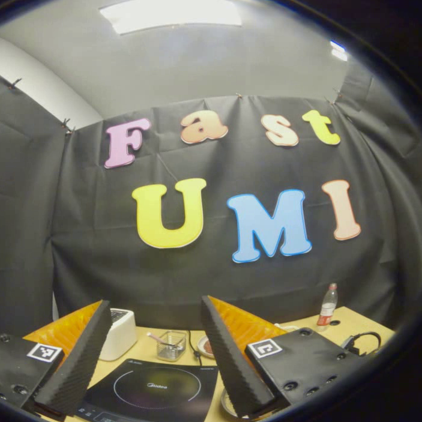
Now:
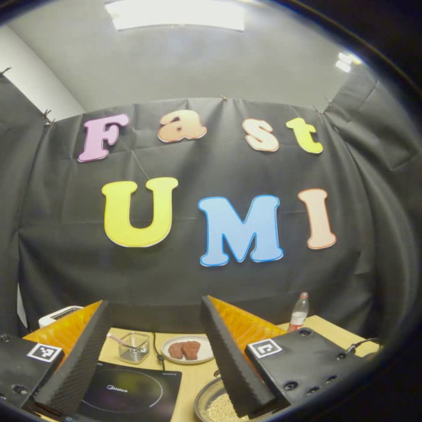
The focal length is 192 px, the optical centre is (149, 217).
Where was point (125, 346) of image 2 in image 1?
[163, 344]
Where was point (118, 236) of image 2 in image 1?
[152, 239]
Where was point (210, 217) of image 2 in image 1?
[239, 214]
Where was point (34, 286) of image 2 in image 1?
[69, 292]
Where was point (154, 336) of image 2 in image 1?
[190, 333]
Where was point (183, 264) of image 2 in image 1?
[217, 262]
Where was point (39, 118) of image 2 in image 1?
[59, 127]
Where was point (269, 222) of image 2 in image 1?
[296, 216]
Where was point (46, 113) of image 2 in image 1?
[65, 121]
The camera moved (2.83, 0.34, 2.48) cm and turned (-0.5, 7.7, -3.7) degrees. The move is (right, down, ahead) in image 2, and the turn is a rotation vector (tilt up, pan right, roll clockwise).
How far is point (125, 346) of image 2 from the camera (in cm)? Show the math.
Same point in image 1: (163, 344)
Lens distortion: too large to triangulate
Depth ≈ 49.0 cm
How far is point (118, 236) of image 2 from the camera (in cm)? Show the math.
Same point in image 1: (152, 239)
Lens distortion: small
With the camera's turn undone = (152, 239) rotated by (0.5, -7.7, 3.7) degrees = (125, 237)
Shift in x = 125 − 118 = 7 px, too small to triangulate
Depth ≈ 81.9 cm
